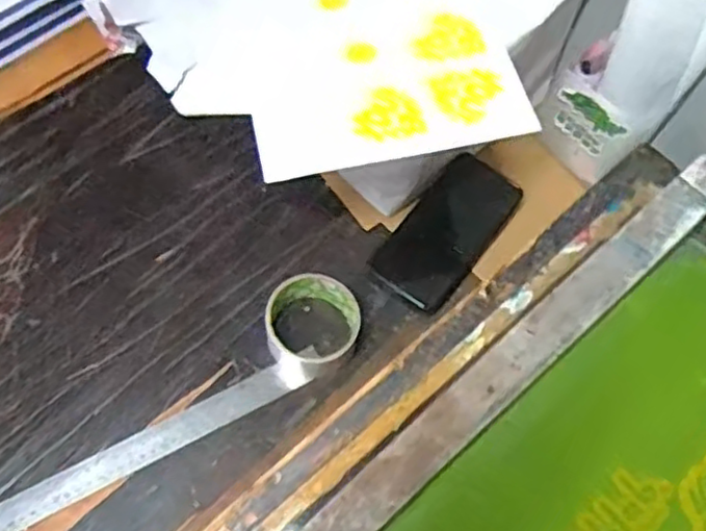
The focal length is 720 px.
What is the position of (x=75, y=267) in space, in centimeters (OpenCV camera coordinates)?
(-27.0, 0.3, 68.6)

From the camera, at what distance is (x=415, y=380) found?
49.9 centimetres

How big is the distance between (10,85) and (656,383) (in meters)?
0.71

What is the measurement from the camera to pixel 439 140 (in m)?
0.58

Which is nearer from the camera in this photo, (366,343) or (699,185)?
(699,185)

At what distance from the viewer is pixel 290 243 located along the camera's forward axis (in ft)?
2.33

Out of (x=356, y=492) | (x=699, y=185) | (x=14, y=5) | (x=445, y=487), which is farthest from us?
(x=14, y=5)

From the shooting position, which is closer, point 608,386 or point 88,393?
point 608,386

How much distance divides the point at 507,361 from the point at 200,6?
0.43 m

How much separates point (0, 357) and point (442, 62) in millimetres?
469

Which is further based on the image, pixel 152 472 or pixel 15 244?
pixel 15 244

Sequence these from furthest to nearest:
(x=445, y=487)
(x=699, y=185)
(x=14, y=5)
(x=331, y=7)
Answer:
(x=14, y=5)
(x=331, y=7)
(x=699, y=185)
(x=445, y=487)

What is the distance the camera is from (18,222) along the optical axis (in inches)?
27.78

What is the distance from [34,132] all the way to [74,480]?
0.37 meters

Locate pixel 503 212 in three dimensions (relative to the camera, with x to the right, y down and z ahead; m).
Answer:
(0.144, -0.049, 0.723)

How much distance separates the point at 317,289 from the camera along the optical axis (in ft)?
2.23

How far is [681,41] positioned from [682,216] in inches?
6.85

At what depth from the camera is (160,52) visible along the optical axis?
2.009 ft

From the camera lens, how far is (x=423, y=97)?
0.60 metres

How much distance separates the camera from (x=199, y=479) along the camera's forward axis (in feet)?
2.00

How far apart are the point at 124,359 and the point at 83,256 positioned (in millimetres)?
118

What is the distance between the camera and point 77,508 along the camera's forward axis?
0.58 metres

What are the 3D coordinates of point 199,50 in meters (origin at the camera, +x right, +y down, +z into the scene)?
(-0.134, -0.182, 0.628)
